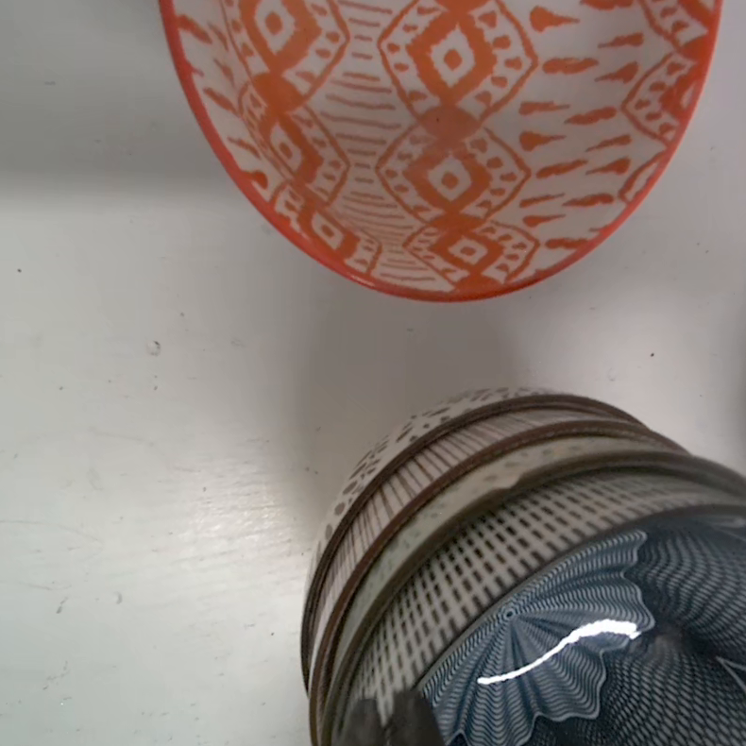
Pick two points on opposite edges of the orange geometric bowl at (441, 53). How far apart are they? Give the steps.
Physical size ≈ 11.3 cm
Opposite edges: (172, 53), (711, 53)
Apparent size = 711 − 172 = 539 px
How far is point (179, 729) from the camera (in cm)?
21.7
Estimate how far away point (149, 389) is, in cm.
18.4
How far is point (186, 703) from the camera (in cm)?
21.5
